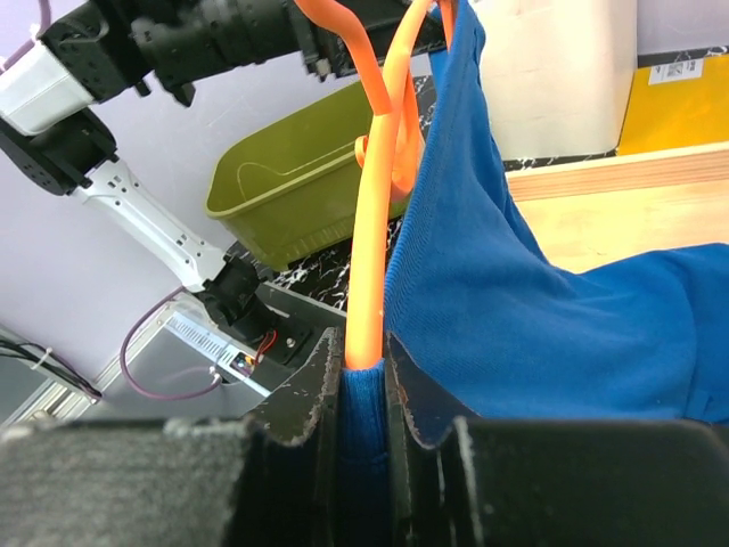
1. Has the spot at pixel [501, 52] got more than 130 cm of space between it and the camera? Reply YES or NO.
NO
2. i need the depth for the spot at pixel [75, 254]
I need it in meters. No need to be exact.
0.78 m
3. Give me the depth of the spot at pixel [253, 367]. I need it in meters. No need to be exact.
0.69 m
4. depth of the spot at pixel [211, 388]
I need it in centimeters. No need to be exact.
70 cm
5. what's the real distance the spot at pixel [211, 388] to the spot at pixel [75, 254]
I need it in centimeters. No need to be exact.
35 cm
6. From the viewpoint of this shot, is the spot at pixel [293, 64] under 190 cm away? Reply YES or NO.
YES
